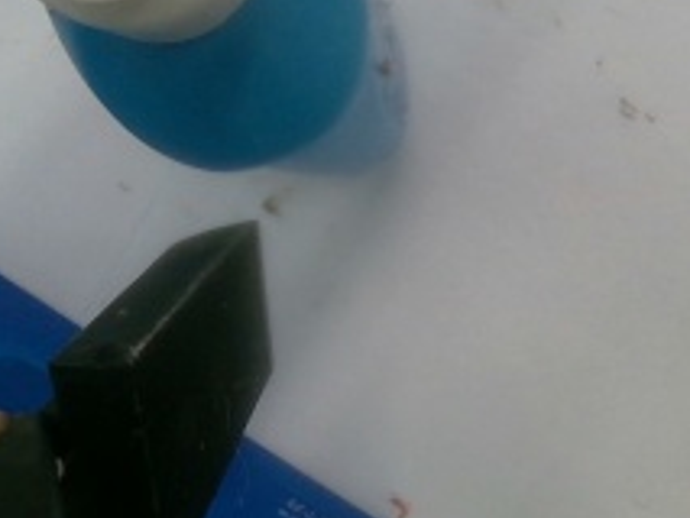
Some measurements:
Do you have the bottle in sight?
yes
Estimate the real-world distance between the point at (276, 480) and the point at (189, 228). Use cm.
10
